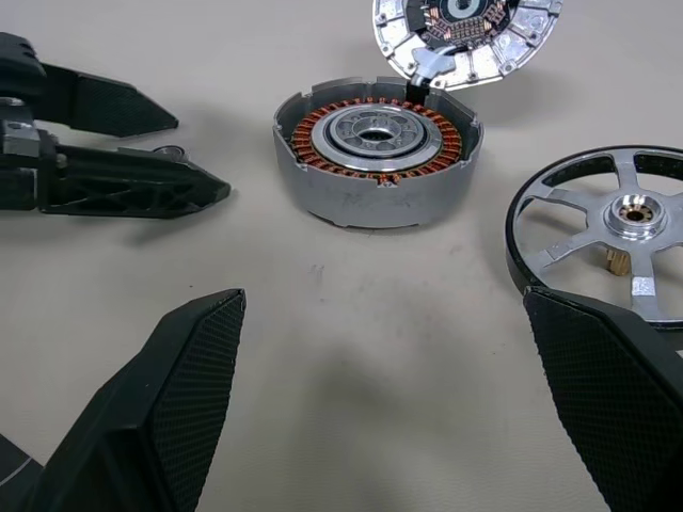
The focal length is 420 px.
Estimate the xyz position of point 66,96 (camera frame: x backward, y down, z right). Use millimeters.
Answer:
(-213, -82, -139)

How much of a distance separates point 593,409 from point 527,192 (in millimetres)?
115

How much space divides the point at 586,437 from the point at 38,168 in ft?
0.611

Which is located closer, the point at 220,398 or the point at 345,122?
the point at 220,398

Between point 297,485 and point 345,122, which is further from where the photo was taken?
point 345,122

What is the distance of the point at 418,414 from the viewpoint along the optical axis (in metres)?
0.129

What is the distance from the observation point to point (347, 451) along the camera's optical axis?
0.122 meters

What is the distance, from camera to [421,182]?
0.567 ft

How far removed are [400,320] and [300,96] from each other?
0.422ft

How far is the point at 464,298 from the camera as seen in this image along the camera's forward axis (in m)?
0.158

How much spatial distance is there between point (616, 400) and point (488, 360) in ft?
0.240

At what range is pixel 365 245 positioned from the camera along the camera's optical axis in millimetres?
178

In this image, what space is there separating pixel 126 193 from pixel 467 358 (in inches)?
5.80

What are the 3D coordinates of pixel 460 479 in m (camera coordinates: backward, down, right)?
(-0.116, 0.063, 0.034)

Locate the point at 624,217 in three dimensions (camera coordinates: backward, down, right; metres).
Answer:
(-0.153, -0.014, 0.106)

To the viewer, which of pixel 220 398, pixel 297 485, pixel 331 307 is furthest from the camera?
pixel 331 307

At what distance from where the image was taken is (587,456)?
0.251 ft

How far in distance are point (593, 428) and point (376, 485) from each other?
0.064 meters

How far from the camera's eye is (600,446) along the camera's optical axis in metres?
0.072

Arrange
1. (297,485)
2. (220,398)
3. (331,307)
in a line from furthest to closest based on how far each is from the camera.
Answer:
(331,307)
(297,485)
(220,398)

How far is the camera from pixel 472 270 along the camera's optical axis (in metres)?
0.167

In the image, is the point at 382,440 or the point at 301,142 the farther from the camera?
the point at 301,142

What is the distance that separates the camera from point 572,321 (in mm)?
82
